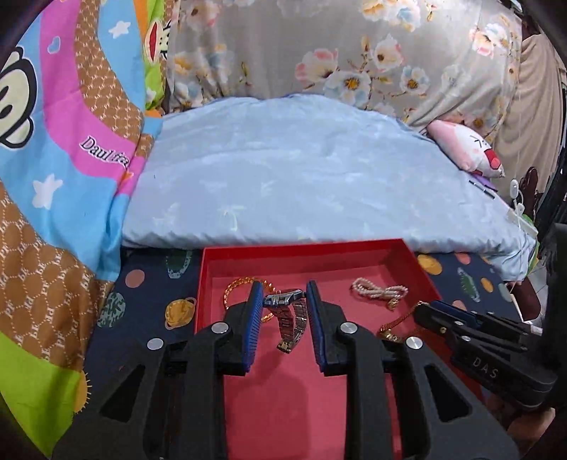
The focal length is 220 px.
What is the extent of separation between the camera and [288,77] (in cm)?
76.2

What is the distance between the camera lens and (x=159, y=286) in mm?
221

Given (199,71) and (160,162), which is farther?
(199,71)

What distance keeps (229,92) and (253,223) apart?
822 millimetres

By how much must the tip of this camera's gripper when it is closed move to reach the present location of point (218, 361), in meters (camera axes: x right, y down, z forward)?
(-0.021, 0.009, -0.070)

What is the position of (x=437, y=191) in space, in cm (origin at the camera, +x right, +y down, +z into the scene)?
(37.1, -9.3, 42.5)

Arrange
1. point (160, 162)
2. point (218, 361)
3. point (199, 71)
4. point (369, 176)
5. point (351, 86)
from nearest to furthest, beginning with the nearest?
point (218, 361)
point (160, 162)
point (369, 176)
point (199, 71)
point (351, 86)

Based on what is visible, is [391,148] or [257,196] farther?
[391,148]

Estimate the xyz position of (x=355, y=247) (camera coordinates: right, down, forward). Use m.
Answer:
(0.083, 0.020, 0.242)

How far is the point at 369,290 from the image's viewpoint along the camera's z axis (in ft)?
0.774

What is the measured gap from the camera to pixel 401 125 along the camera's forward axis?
33.74 inches

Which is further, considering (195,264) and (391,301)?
(195,264)

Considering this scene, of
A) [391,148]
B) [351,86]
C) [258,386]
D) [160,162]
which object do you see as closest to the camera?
[258,386]

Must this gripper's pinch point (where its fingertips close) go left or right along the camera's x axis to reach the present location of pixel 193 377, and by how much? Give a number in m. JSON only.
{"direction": "left", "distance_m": 0.026}

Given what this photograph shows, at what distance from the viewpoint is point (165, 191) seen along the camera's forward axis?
0.286m

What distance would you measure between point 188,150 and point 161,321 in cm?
34.2

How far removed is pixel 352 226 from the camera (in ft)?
0.915

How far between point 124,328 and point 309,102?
3.097 feet

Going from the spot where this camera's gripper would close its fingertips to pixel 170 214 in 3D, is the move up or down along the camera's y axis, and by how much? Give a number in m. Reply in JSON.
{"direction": "up", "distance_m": 0.055}

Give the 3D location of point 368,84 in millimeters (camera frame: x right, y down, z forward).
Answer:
(380, -652, 759)

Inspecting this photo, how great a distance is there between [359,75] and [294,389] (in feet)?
3.431

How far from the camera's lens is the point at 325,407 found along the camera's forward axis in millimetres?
141

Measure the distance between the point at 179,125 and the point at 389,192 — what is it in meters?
0.585

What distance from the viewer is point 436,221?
31.6cm

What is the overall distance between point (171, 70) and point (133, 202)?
2.267ft

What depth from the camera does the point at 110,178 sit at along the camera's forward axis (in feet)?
0.788

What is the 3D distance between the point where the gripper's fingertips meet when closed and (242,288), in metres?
0.111
